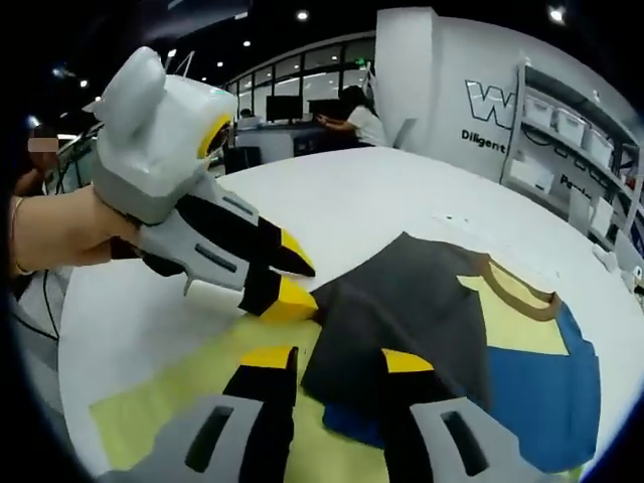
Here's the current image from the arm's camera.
measured depth of point (441,312) = 157 mm
point (415,319) vs point (397,244) nearer = point (415,319)
point (397,244) to point (344,277) dist = 86 mm
point (436,143) behind point (344,277) (depth) = 1844 mm
true distance point (420,167) to point (415,319) = 603 mm
point (279,98) camera distance = 2061 mm
depth at point (420,167) = 610 mm
